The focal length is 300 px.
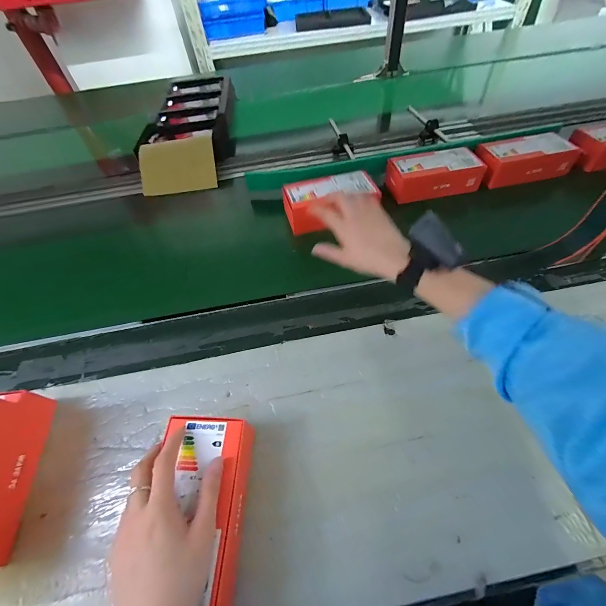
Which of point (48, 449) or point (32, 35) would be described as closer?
point (48, 449)

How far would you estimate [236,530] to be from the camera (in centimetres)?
31.2

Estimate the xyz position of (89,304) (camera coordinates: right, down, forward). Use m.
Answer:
(-0.514, 0.003, 0.721)

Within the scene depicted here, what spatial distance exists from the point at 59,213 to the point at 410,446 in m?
0.854

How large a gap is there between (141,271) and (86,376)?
1.390 feet

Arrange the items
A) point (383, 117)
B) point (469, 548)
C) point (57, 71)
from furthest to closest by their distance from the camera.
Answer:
point (57, 71) > point (383, 117) > point (469, 548)

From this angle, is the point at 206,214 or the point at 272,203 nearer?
the point at 272,203

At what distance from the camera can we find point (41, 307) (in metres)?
0.654

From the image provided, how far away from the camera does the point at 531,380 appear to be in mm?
285

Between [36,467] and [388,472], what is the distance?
1.442 ft

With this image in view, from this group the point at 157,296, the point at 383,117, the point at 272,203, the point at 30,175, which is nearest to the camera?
the point at 272,203

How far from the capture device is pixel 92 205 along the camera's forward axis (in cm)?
72.9

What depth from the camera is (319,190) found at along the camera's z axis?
0.597 m

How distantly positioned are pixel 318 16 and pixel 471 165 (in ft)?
5.881

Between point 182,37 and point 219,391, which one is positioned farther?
point 182,37

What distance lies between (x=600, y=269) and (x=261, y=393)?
1.863 ft

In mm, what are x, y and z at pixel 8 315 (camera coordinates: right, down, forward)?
(-597, 25, 608)

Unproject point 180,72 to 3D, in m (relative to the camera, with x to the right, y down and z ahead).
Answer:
(-0.764, -1.438, 1.866)

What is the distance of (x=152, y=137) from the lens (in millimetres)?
798

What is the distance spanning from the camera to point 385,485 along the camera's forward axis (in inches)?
13.88

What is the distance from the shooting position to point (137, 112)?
6.770 ft

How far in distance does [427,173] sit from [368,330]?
0.365 meters

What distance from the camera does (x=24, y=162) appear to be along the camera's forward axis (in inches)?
61.45
